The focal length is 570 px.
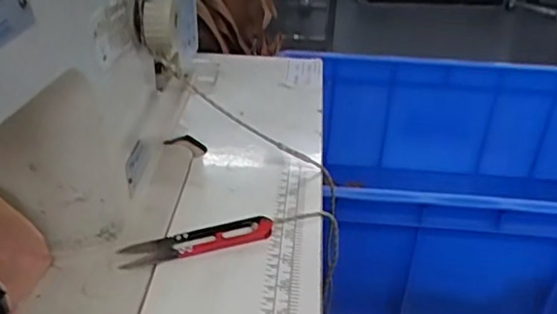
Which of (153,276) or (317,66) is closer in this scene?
(153,276)

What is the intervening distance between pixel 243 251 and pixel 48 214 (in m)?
0.131

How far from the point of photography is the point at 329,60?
2.869 ft

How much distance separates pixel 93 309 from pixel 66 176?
8.5 cm

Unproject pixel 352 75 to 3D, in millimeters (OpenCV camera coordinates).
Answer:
(113, -124, 879)

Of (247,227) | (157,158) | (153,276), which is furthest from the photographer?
(157,158)

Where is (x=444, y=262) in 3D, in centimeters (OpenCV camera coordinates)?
(17.7, 11.2, 61.1)

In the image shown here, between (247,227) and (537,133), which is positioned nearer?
(247,227)

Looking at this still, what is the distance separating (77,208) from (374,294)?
383 millimetres

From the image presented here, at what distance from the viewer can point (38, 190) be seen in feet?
1.196

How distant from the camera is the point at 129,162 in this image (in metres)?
0.411

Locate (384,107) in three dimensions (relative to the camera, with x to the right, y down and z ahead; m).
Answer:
(0.163, -0.076, 0.878)

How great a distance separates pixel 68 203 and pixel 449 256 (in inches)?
15.82

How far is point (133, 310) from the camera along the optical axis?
0.352 metres

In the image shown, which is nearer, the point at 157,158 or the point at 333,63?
the point at 157,158

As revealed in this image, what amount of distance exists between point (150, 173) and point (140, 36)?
115 mm

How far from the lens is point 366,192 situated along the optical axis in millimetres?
564

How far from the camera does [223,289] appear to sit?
370mm

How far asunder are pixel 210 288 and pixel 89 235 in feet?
0.303

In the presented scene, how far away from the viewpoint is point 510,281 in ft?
2.023

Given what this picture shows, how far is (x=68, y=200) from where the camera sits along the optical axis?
14.63 inches

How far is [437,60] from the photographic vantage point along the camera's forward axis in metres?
0.918

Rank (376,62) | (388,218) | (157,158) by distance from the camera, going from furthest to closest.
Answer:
1. (376,62)
2. (388,218)
3. (157,158)
